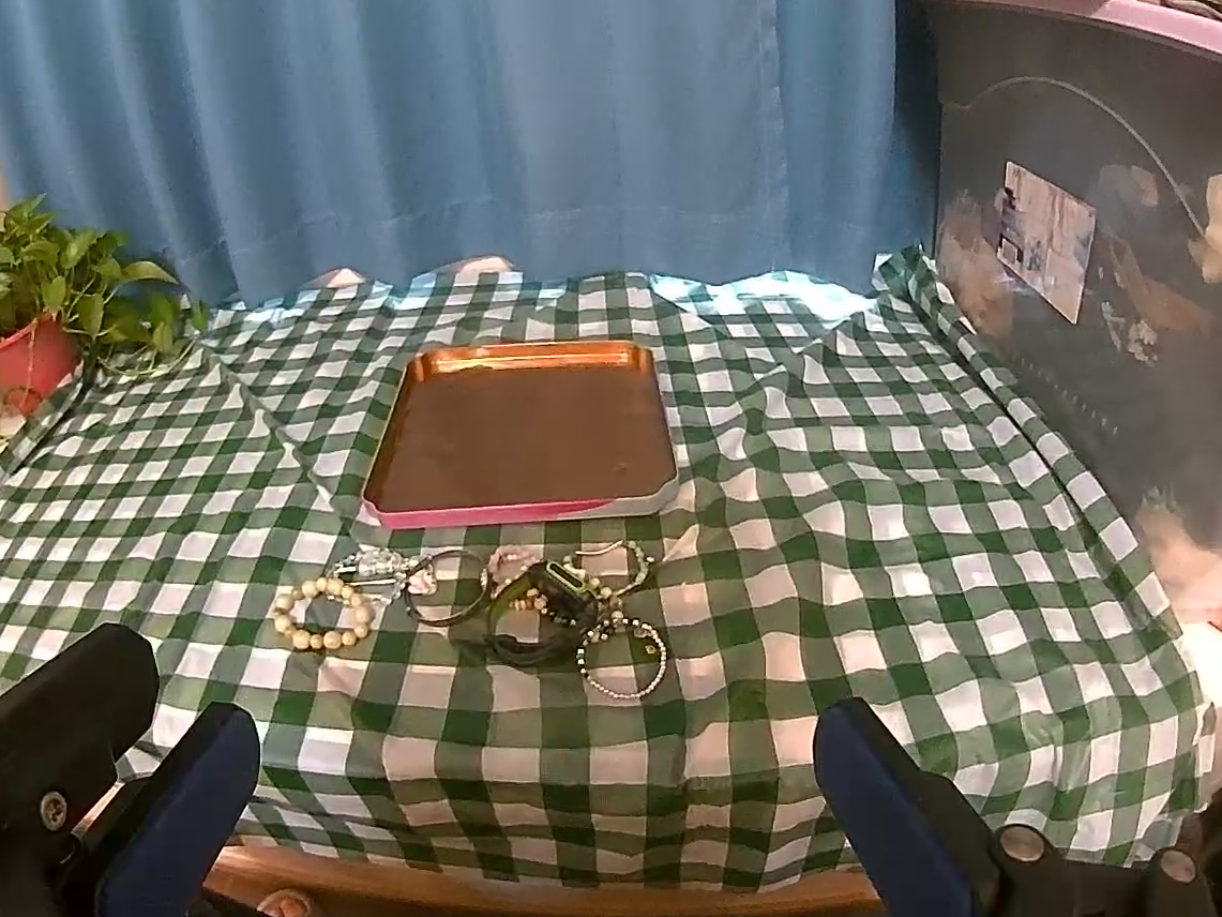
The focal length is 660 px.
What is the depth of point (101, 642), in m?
0.08
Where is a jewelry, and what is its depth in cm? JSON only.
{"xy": [304, 637], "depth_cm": 42.0}
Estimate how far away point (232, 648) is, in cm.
42.4
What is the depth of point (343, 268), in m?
0.85
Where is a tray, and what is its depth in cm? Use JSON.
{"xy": [548, 430], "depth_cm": 58.2}
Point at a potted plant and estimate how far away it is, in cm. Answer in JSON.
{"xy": [18, 299], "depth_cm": 61.8}
